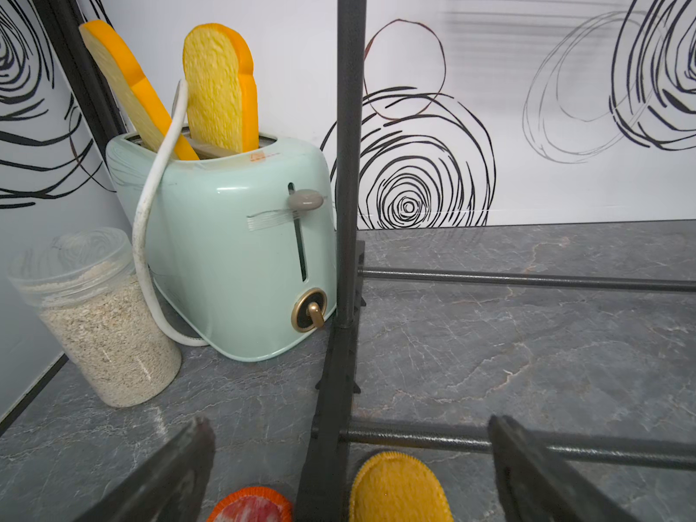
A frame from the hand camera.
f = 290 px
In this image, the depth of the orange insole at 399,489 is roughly 0.183 m.
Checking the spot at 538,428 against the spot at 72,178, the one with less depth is the spot at 538,428.
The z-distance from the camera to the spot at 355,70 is 0.167 m.
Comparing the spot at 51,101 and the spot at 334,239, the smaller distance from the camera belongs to the spot at 334,239.
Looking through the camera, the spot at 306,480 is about 0.176 m away.
